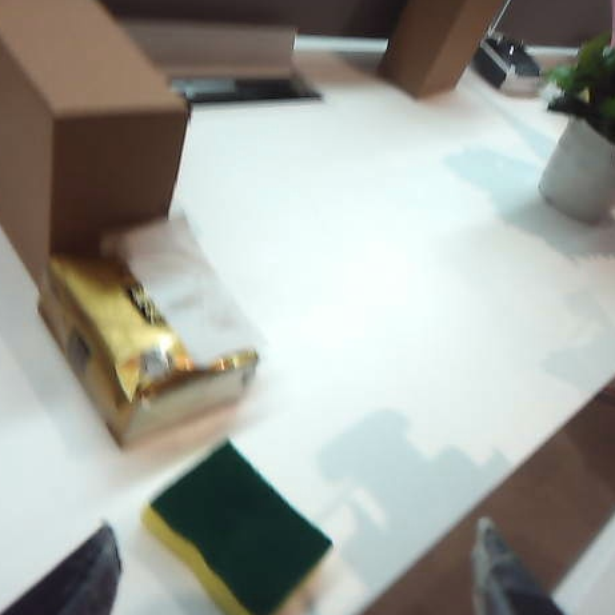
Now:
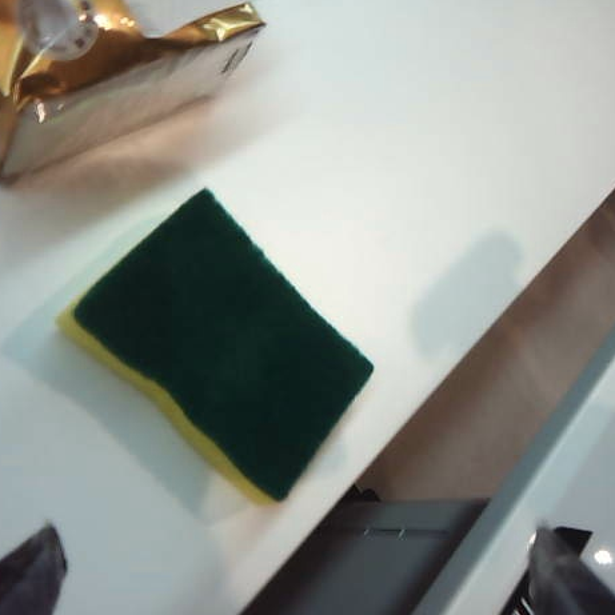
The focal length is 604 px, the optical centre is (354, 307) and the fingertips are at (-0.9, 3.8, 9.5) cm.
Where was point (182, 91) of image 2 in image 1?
[217, 395]
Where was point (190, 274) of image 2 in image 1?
[217, 486]
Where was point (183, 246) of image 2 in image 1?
[214, 470]
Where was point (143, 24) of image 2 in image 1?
[195, 363]
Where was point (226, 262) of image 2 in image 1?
[238, 480]
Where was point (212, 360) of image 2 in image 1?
[226, 534]
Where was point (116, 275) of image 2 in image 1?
[176, 486]
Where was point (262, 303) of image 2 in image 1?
[259, 504]
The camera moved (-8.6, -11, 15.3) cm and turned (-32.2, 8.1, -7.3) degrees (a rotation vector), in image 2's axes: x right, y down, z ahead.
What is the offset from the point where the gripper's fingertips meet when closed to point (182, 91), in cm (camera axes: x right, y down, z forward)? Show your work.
Match in image 1: (217, 395)
Lens distortion: small
Without the rotation = (217, 395) rotated by (32.2, -8.1, 7.3) degrees = (116, 7)
Shift in y = 7 - 91 = -84 px
Pixels from centre = 7 - 307 = -300 px
Depth = (focal length * move down - pixels from centre * move ahead) / shift = (604 * (-11) - (-300) * 15.3) / (-84) = (-6644 - (-4590)) / (-84) = -2054 / (-84) = 24.5 cm
Right of the camera = (x - centre x) * depth / focal length = (182 - 354) * 24.5 / 604 = -7.0 cm
Down from the camera = (y - centre y) * depth / focal length = (91 - 307) * 24.5 / 604 = -8.8 cm
Offset = (right, down, depth) - fingertips = (-7.0, -8.8, 24.5) - (-0.9, 3.8, 9.5) = (-6.1, -12.6, 15.0) cm
Would the fingertips close on that exact spot? no
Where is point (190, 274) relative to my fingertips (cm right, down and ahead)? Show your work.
Match in image 1: (217, 486)
Lens distortion: small
Without the rotation = (217, 486) rotated by (32.2, -8.1, 7.3) degrees = (121, 112)
Shift in y = 112 - 274 = -162 px
Pixels from centre = 112 - 307 = -195 px
Depth = (focal length * move down - pixels from centre * move ahead) / shift = (604 * (-11) - (-195) * 15.3) / (-162) = (-6644 - (-2983.5)) / (-162) = -3660.5 / (-162) = 22.6 cm
Right of the camera = (x - centre x) * depth / focal length = (190 - 354) * 22.6 / 604 = -6.1 cm
Down from the camera = (y - centre y) * depth / focal length = (274 - 307) * 22.6 / 604 = -1.2 cm
Offset = (right, down, depth) - fingertips = (-6.1, -1.2, 22.6) - (-0.9, 3.8, 9.5) = (-5.2, -5.0, 13.1) cm
Would the fingertips close on that exact spot? no
